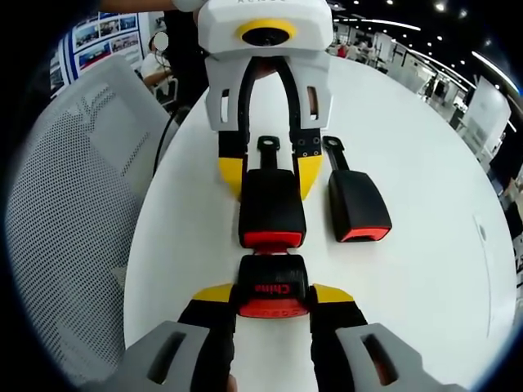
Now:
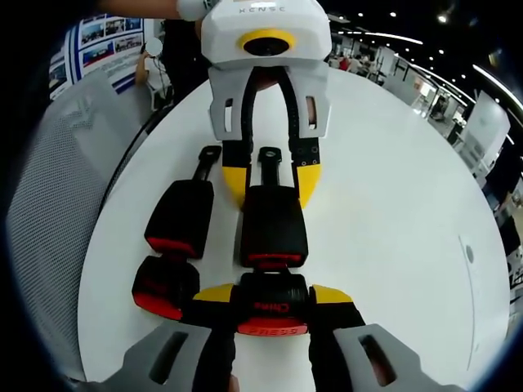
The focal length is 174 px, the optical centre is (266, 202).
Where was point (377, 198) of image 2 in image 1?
[414, 183]
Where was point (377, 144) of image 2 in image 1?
[402, 134]
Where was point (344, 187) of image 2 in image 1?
[390, 174]
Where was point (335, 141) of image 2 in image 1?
[371, 131]
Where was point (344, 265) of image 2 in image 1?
[404, 240]
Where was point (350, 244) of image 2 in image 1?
[405, 223]
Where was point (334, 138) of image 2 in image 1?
[369, 128]
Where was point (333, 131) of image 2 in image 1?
[367, 122]
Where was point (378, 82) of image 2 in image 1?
[378, 68]
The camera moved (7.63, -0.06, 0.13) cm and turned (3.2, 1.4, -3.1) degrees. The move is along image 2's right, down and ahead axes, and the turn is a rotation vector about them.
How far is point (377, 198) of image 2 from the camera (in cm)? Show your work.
In image 1: (414, 183)
Lens distortion: too large to triangulate
Depth by eye ≈ 20.1 cm
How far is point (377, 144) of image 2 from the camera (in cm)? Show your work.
In image 1: (402, 134)
Lens distortion: too large to triangulate
Depth by eye ≈ 29.0 cm
